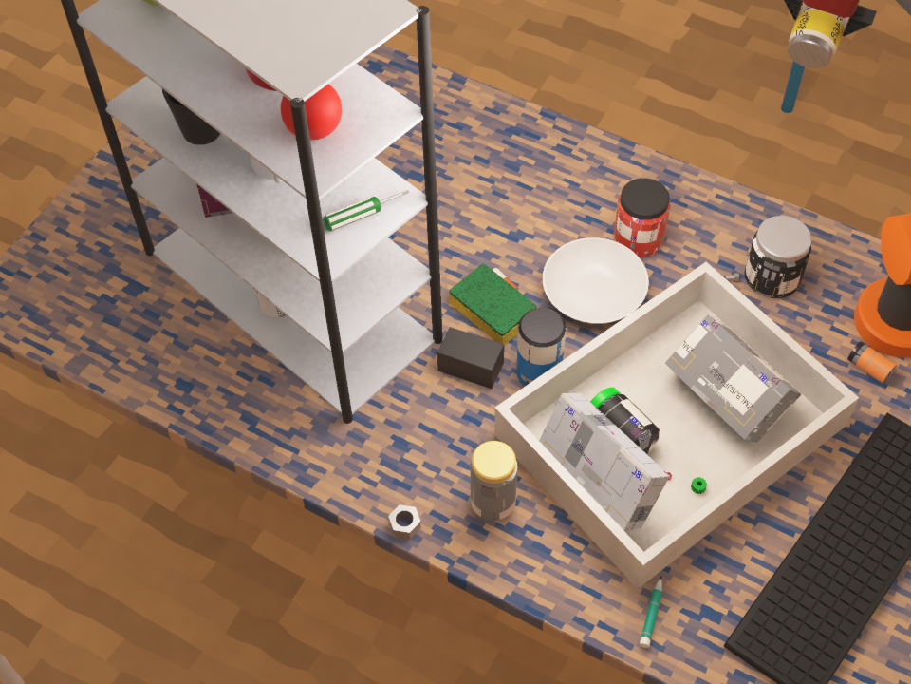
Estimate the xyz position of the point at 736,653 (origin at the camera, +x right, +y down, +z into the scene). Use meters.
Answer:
(0.359, 0.397, 1.722)

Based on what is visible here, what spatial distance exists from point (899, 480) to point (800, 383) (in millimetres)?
191

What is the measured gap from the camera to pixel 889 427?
74.53 inches

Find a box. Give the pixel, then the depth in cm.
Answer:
(471, 357), 192.9 cm

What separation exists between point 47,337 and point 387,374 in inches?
20.34

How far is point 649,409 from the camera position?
193.2 centimetres

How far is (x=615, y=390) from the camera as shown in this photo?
1884mm

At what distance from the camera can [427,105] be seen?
1.585 metres

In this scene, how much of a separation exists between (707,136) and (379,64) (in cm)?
104.8

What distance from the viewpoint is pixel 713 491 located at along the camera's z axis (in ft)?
6.094

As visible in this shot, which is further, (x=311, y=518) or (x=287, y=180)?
(x=311, y=518)

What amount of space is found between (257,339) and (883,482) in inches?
36.01

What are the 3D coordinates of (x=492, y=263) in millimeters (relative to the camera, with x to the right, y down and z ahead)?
(58, -121, 2085)

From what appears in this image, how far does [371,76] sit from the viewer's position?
1640 mm

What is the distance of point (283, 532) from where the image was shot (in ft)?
8.392

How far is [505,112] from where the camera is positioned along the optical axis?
7.416ft

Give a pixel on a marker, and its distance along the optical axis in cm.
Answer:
(651, 615), 174.8 cm

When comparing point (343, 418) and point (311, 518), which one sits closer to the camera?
point (343, 418)

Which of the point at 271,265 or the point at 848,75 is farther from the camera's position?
the point at 848,75
